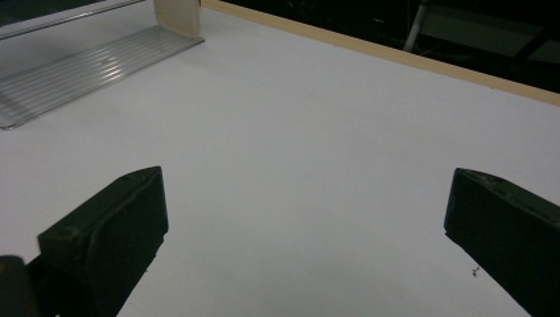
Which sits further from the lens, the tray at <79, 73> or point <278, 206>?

The tray at <79, 73>.

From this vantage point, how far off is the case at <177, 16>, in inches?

15.5 inches.

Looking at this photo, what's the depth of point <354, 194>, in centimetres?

21.9 centimetres.

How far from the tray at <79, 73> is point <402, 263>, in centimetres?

37.5 centimetres.

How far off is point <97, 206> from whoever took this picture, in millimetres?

65 millimetres.

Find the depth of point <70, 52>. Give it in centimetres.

35.9 centimetres.

